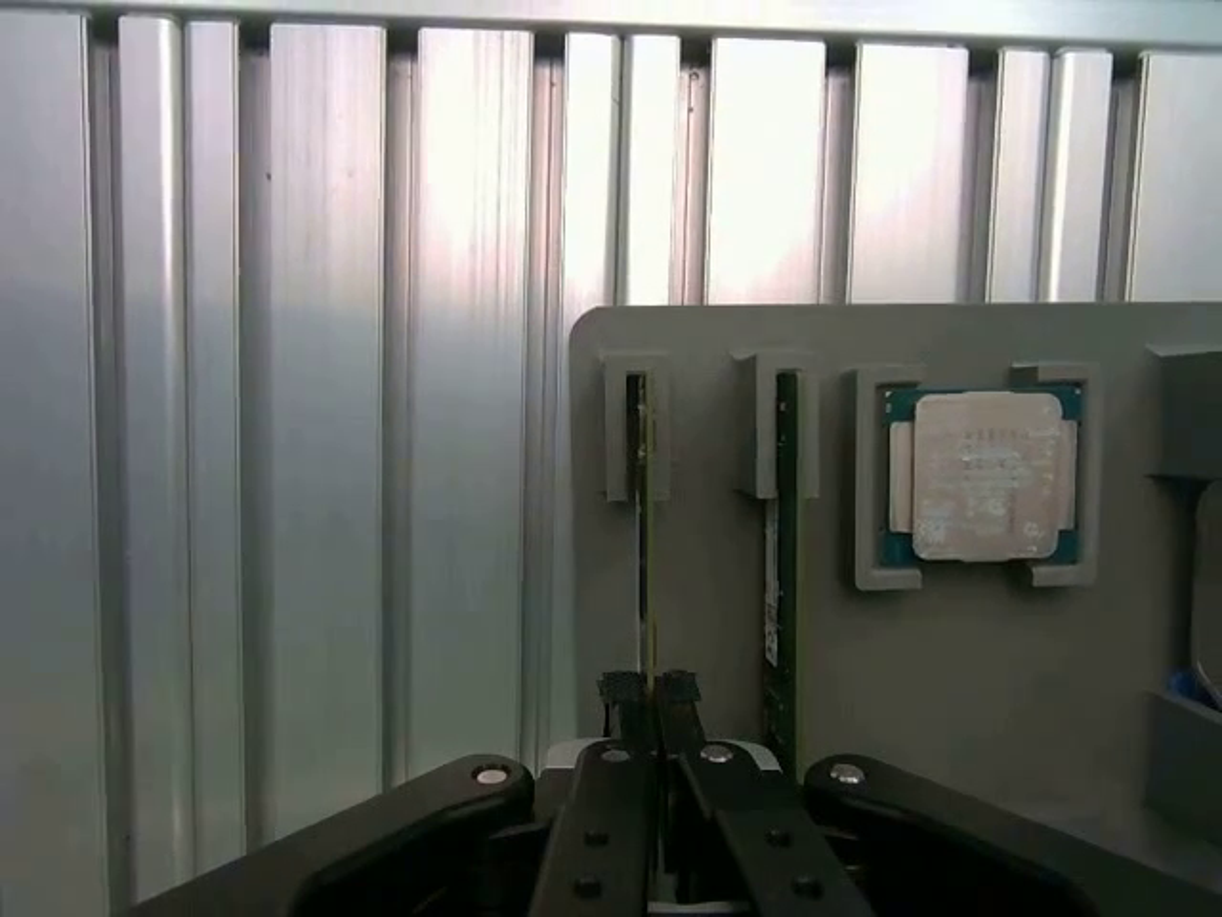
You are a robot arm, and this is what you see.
Operator: Does the square silver processor chip stretch wider than 7 cm? (Y/N)
Robot: N.
